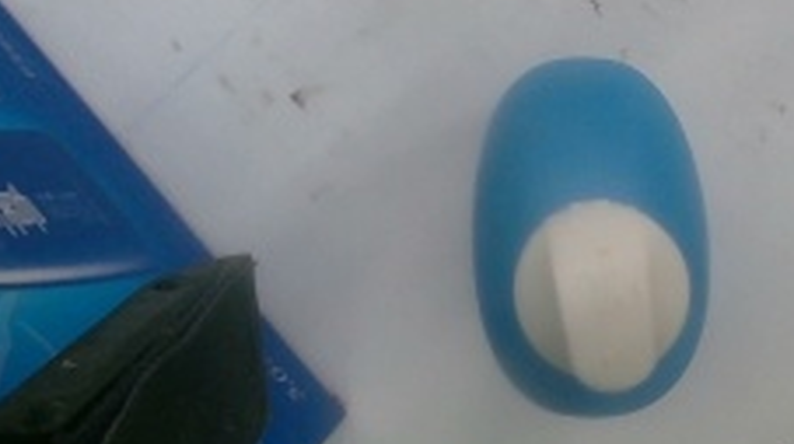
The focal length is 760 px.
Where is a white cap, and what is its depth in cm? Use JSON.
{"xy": [599, 267], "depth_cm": 13.5}
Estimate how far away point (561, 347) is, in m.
0.137
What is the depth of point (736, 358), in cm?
33.2
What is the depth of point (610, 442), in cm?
33.7
